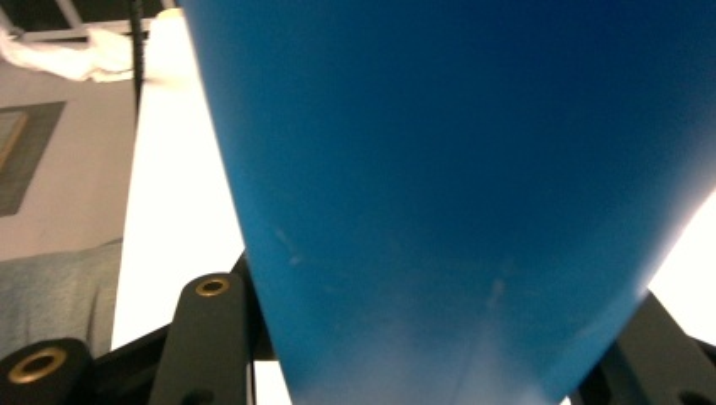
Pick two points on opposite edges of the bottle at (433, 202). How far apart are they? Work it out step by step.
True size ≈ 6.1 cm
Edges: (235, 202), (703, 202)
Size in pixels = 703 - 235 = 468 px
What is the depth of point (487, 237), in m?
0.046
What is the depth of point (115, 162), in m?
1.244
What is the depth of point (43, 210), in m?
1.110
